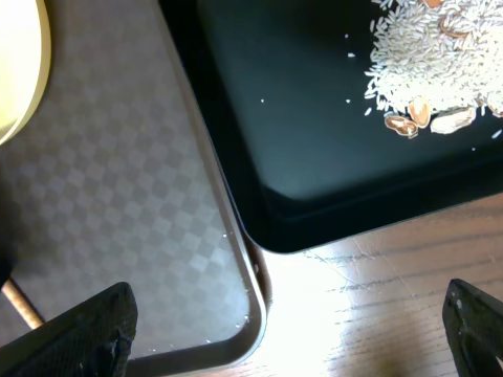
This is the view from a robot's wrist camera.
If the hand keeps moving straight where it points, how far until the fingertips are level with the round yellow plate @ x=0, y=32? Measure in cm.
18.6 cm
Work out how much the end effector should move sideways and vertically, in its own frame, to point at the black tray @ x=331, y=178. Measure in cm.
right: 3.3 cm; down: 2.1 cm
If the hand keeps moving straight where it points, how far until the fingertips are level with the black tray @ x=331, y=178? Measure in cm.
14.4 cm
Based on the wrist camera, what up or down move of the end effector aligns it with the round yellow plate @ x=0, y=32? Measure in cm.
up: 7.1 cm
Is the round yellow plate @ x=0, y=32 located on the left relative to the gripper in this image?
yep
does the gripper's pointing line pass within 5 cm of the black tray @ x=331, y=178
yep
